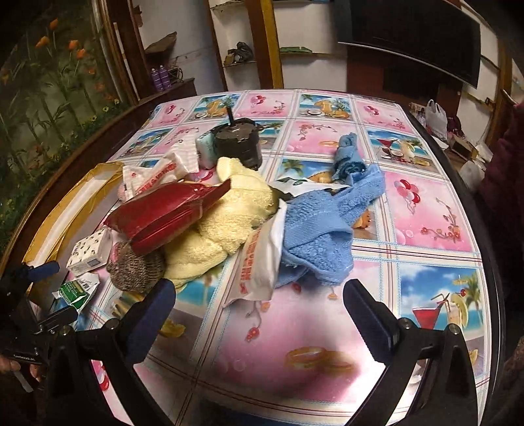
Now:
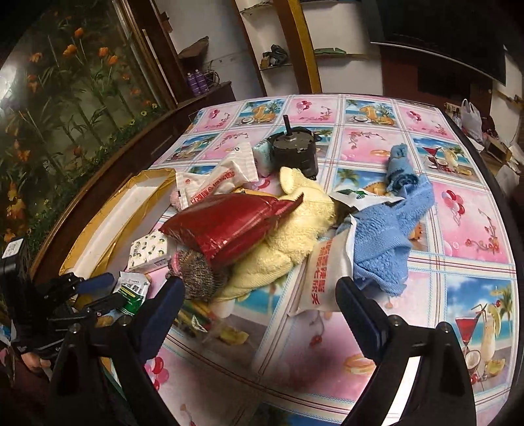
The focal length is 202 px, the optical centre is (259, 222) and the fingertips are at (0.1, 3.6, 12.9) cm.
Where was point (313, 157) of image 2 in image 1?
[256, 147]
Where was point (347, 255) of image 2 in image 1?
[272, 239]
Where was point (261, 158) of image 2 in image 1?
[204, 149]
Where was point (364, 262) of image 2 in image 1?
[295, 248]
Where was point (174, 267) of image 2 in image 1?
[113, 258]
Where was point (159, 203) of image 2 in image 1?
[107, 197]
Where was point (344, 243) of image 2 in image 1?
[270, 228]
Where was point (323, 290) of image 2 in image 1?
[249, 278]
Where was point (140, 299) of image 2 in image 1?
[86, 295]
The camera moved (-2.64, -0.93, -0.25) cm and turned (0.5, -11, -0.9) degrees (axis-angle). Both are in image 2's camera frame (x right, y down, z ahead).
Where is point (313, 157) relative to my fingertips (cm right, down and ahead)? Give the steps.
In image 1: (256, 147)
Lens distortion: too large to triangulate
Depth ≈ 24.8 cm
Right of the camera ≈ 7.1 cm
Down from the camera ≈ -8.4 cm
From the fingertips = (right, down, depth) - fingertips = (7.1, -8.4, 24.8) - (0.1, 3.6, 12.9) = (7.0, -12.0, 11.9) cm
Between the fingers? no
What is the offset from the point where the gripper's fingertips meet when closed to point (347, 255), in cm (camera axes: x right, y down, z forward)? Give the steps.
In image 1: (272, 239)
Lens distortion: too large to triangulate
Depth ≈ 12.5 cm
Right of the camera ≈ 5.9 cm
Down from the camera ≈ 2.2 cm
From the fingertips = (right, down, depth) - fingertips = (5.9, 2.2, 12.5) - (0.1, 3.6, 12.9) = (5.8, -1.4, -0.4) cm
Between the fingers? no
